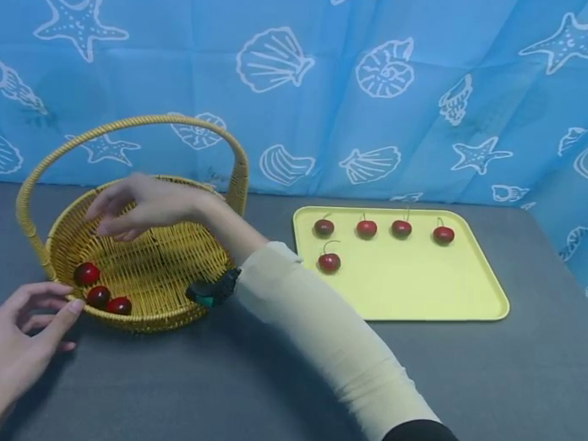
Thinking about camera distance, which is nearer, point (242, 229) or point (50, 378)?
point (242, 229)

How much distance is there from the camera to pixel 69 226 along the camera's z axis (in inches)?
21.34

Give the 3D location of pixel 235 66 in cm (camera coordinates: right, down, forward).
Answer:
(-7.4, -21.8, 49.5)

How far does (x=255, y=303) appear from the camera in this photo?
0.41 m

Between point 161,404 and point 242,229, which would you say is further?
point 161,404

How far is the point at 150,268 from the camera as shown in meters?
0.57

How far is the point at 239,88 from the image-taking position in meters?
0.53

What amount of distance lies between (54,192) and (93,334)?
1.088 ft

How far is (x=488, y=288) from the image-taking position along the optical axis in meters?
0.63

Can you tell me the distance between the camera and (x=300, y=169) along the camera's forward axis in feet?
2.14

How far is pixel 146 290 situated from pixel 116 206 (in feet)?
0.46

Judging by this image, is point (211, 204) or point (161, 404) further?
point (161, 404)

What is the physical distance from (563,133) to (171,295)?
639mm

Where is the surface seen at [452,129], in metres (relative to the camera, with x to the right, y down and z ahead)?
(0.236, -0.153, 0.620)

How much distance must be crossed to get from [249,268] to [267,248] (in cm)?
2.8

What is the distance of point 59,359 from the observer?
0.48 meters

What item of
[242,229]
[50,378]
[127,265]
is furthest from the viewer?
[127,265]

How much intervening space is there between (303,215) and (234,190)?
186 mm

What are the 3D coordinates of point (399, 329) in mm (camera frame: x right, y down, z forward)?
(146, 169, 588)

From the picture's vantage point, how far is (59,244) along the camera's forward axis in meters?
0.52

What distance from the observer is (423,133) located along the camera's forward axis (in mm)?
622

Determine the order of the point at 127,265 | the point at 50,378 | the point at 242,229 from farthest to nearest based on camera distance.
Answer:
the point at 127,265
the point at 50,378
the point at 242,229

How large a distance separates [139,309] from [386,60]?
1.585 feet
